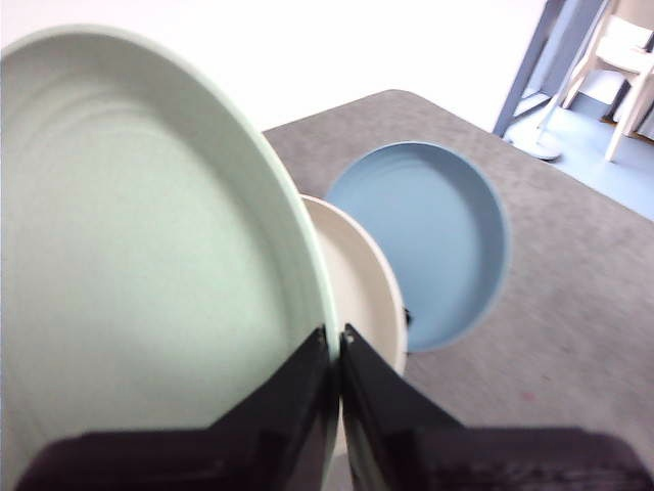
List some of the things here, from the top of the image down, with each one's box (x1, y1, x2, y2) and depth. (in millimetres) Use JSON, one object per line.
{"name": "blue plate", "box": [326, 142, 510, 351], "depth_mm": 444}
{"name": "beige plate", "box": [302, 195, 407, 455], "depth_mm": 332}

